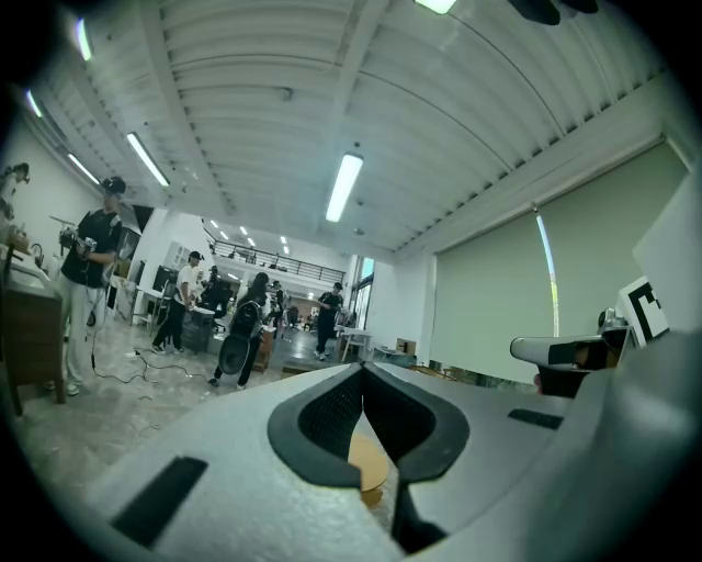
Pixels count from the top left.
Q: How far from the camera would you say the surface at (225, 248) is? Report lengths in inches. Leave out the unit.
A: 201.1
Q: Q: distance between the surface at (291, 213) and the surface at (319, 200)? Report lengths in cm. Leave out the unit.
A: 76.0
